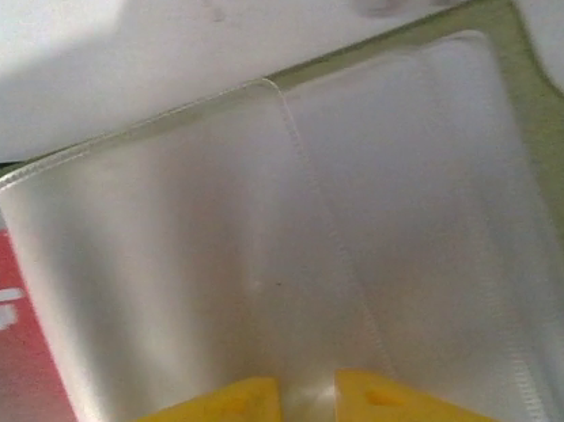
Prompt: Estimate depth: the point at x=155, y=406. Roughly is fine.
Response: approximately 4 in

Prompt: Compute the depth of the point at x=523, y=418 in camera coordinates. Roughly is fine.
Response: approximately 4 in

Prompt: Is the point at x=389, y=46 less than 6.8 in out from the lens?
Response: yes

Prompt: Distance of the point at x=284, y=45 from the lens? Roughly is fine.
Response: approximately 4 in

